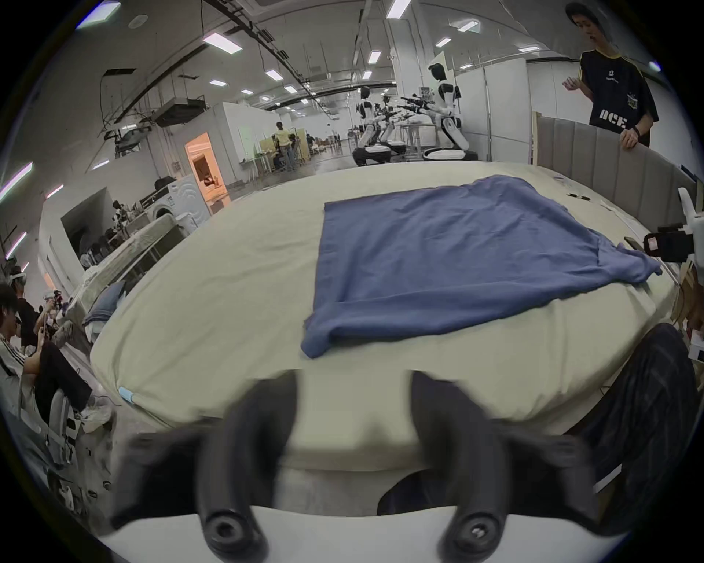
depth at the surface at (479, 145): 274 cm
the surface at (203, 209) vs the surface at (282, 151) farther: The surface at (282, 151)
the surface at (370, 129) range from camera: 316 cm
